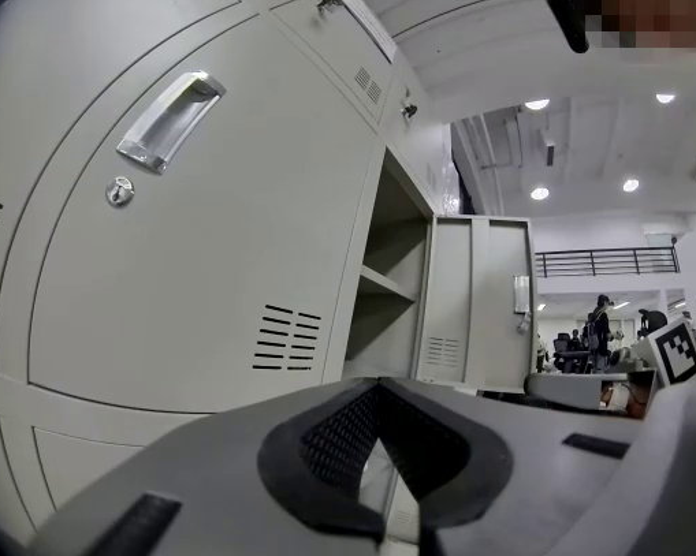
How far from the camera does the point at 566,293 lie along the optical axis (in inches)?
150.07

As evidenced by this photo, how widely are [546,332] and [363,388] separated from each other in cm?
683.1

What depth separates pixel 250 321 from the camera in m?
0.18

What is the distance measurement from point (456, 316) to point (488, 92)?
1602 mm

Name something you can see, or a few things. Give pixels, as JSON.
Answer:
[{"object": "closed door", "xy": [170, 237]}]

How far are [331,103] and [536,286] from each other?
1.768 feet

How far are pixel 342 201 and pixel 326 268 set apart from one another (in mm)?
92

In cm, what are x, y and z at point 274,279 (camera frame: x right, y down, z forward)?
(-7.0, 0.1, 19.3)

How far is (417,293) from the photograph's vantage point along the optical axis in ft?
1.70

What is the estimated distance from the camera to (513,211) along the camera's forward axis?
15.661ft

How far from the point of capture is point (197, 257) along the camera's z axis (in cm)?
14.6

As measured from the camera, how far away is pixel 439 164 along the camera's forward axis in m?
0.57

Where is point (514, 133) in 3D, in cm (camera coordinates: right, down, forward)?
(345.2, -312.5, 294.7)

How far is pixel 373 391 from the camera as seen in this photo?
0.10 metres

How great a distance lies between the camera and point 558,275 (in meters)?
4.07

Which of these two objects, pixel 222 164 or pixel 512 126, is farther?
pixel 512 126

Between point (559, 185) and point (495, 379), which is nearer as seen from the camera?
point (495, 379)

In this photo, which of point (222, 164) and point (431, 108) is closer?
point (222, 164)
